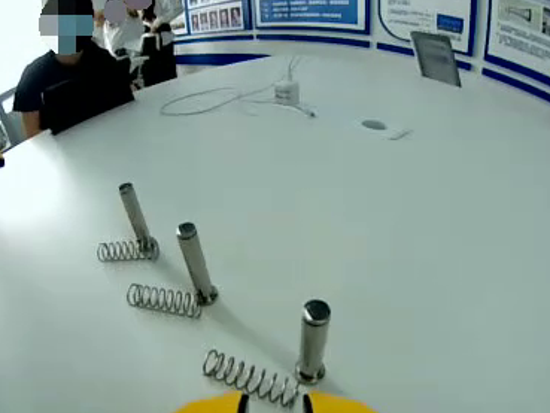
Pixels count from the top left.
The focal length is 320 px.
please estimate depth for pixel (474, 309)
17.3 centimeters
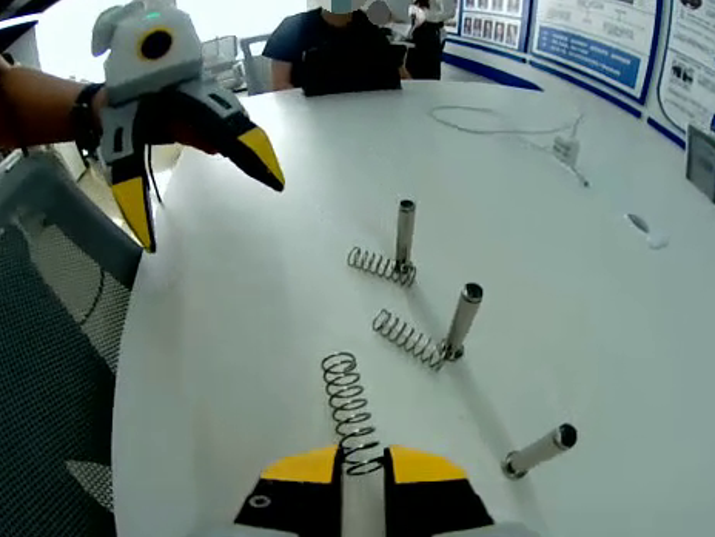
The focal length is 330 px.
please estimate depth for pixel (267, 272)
25.2 centimeters
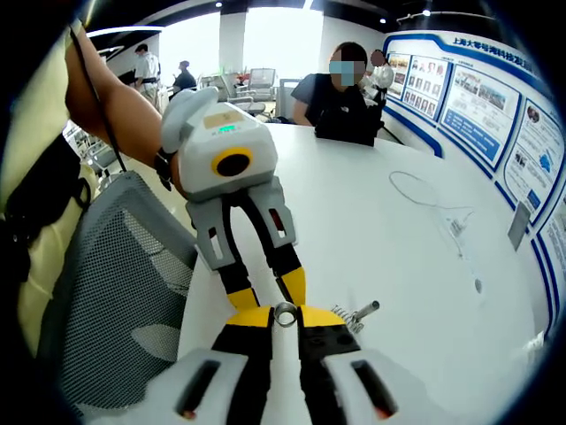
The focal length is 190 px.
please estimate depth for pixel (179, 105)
9.4 centimeters
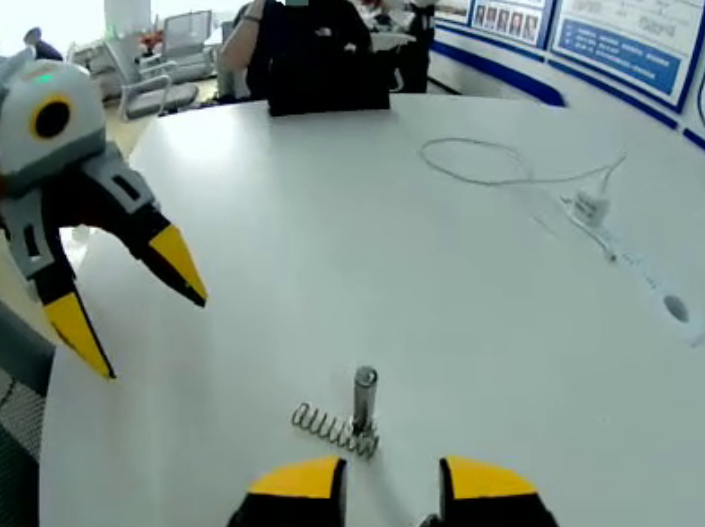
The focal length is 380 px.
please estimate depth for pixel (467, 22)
312.8 centimeters
